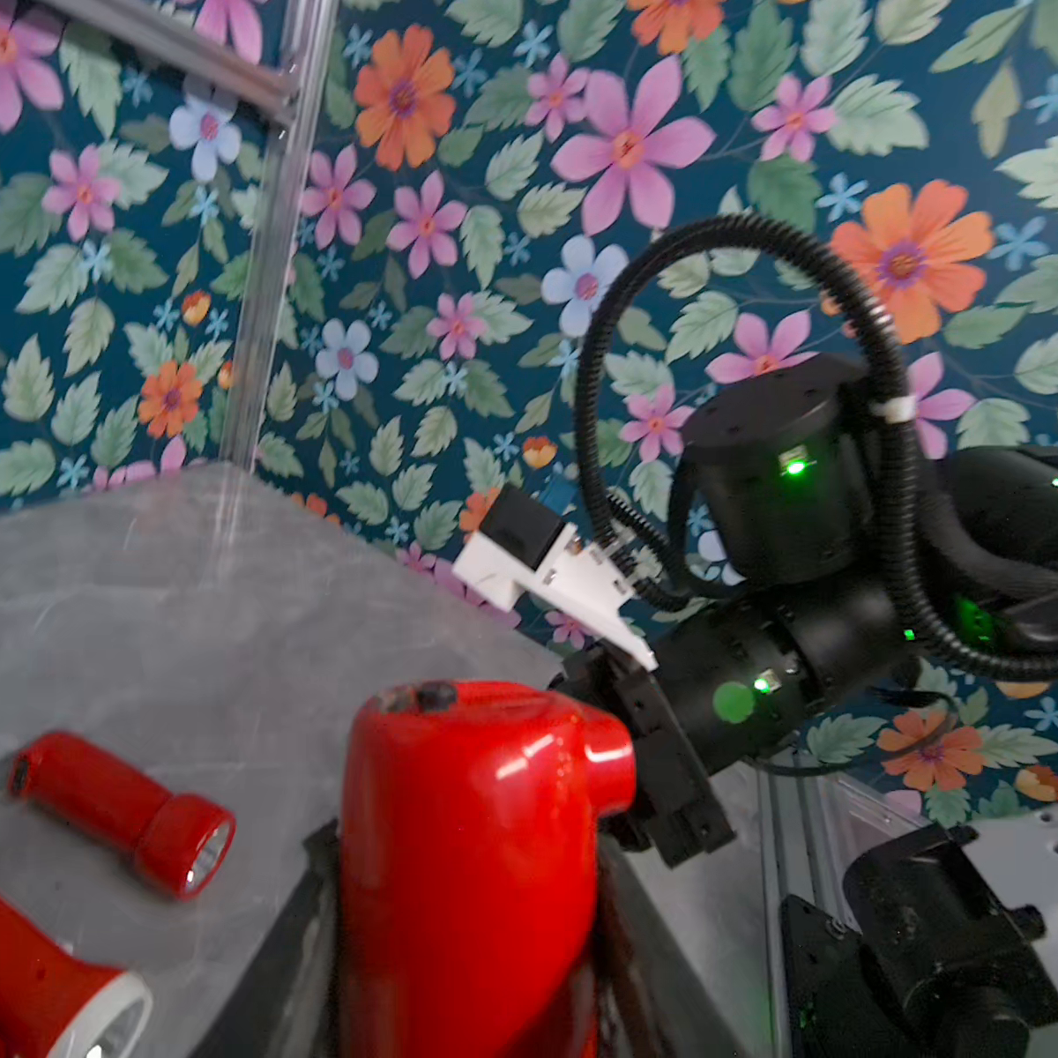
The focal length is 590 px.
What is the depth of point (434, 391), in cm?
70.2
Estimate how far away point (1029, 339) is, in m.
0.49
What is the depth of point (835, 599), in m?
0.23
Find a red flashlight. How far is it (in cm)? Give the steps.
Location: (175, 835)
Edges: (16, 760), (221, 863)
Size in the image = √((221 - 16)² + (863 - 760)²) = 229 px
Physical size ≈ 12.7 cm
Depth = focal length × physical size / size in the image = 590 × 12.7 / 229 = 32.7 cm
